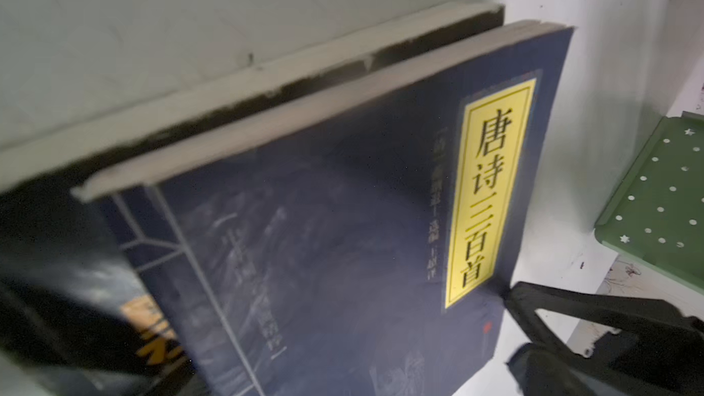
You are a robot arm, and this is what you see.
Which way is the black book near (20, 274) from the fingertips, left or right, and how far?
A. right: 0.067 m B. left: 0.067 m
B. left: 0.067 m
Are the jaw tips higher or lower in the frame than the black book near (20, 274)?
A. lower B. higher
A. lower
